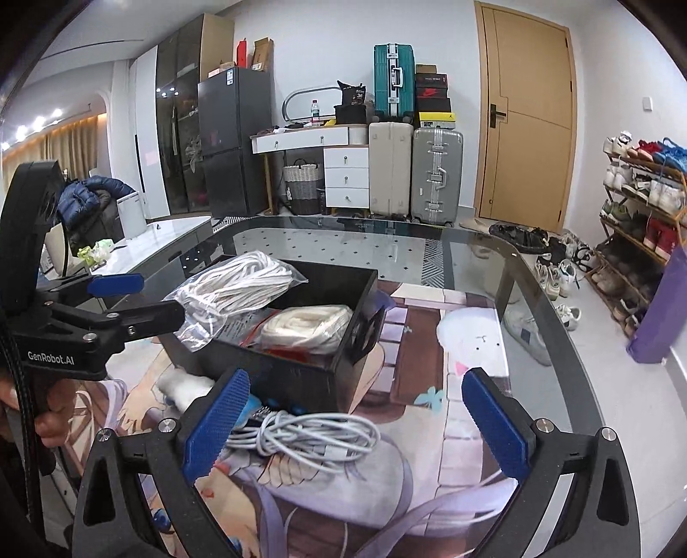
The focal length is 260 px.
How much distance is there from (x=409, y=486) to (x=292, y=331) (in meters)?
0.14

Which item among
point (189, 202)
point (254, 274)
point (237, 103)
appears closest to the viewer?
point (254, 274)

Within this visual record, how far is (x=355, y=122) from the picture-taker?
5.271 feet

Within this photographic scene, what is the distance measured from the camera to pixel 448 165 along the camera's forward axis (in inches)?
60.30

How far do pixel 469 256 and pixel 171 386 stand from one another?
50.0 cm

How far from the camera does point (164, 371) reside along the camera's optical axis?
0.21 metres

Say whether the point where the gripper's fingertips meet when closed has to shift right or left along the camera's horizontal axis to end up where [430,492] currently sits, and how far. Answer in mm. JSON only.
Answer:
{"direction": "right", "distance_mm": 48}

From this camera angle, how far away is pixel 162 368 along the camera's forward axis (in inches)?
8.51

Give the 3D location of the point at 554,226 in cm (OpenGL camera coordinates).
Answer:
(186.0, 66.6, -189.9)

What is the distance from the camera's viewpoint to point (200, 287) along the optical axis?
180mm

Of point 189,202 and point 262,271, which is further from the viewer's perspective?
point 189,202

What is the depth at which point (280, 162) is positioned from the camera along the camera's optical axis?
2214 millimetres

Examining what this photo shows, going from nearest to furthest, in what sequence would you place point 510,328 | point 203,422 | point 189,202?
point 203,422 → point 510,328 → point 189,202

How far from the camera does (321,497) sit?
5.25 inches

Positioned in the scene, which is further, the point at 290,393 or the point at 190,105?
the point at 190,105

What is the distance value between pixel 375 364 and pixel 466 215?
221.6 centimetres

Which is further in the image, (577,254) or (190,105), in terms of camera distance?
(190,105)

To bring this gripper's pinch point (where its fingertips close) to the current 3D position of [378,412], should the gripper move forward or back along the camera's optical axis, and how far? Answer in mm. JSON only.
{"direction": "forward", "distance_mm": 62}

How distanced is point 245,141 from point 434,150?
152.8 cm

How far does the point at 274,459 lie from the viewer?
15.5cm

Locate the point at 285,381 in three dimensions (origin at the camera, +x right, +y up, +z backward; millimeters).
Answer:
(-43, -51, -152)

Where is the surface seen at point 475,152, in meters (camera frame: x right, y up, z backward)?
(0.999, 1.220, -1.810)

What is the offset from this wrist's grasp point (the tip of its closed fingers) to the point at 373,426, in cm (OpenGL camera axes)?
(1.0, -4.2, -1.8)

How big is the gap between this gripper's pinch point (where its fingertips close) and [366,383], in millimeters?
94

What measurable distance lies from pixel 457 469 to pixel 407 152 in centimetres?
183.6

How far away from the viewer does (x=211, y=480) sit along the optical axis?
0.435 feet

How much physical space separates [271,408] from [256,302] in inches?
3.32
